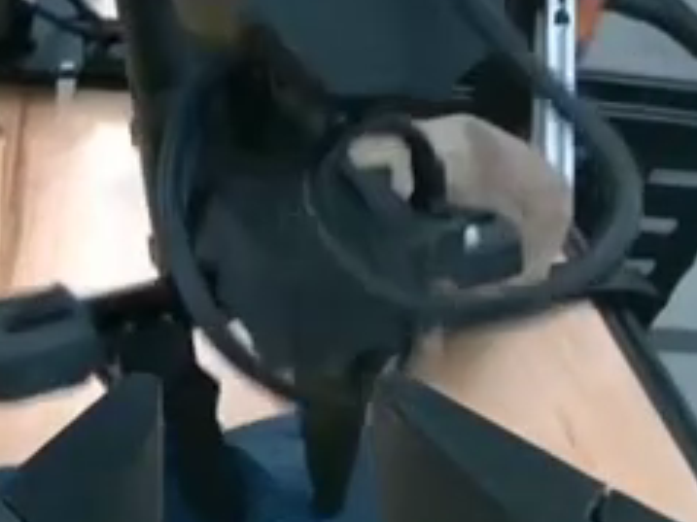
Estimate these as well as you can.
What's the extra depth of point (56,144) beyond point (406,252), in centimetres? Just the number.
=> 32.8
Report the depth value at point (275,10). I need it in centimetres. Just the number.
=> 19.2
in the picture how much farther away point (147,263) is than point (226,33)
I need it in centimetres. Just the number.
=> 28.9
How far is point (109,231) from where the picture was taken, in centimetres? Just the number.
=> 51.9
How far into the scene is point (77,53), counting from the camera, in centimetres? Just the number.
=> 62.3
What is the true 3D distance from point (406,252) to point (56,144), in centimetres? Just the number.
=> 38.9
